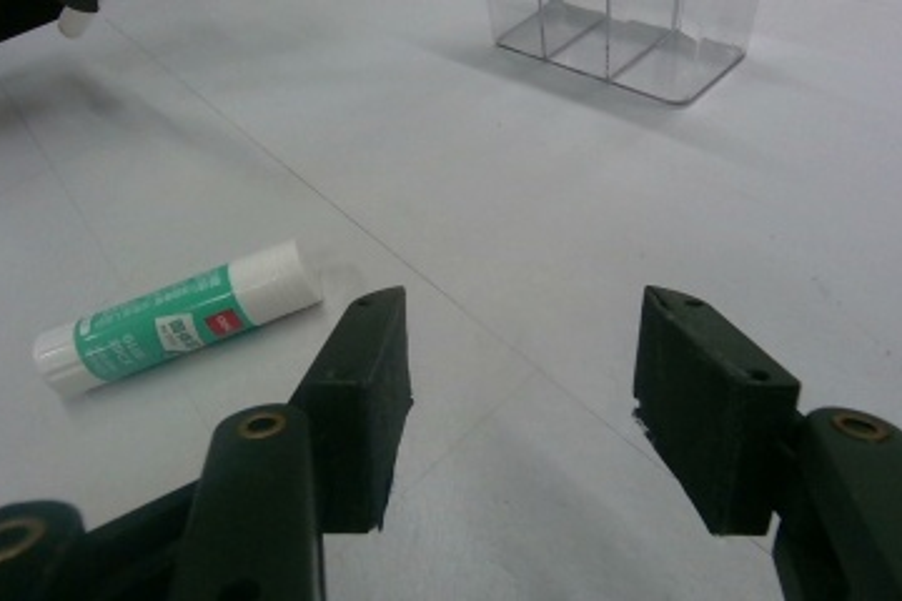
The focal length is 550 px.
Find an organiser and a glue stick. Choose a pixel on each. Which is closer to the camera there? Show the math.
Organiser: at (622, 38), depth ≈ 24.7 cm
Glue stick: at (179, 316), depth ≈ 18.8 cm
Compare the depths: 18.8 < 24.7
Closer to the camera: glue stick
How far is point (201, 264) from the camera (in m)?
0.239
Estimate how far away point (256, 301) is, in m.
0.192
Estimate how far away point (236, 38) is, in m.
0.385
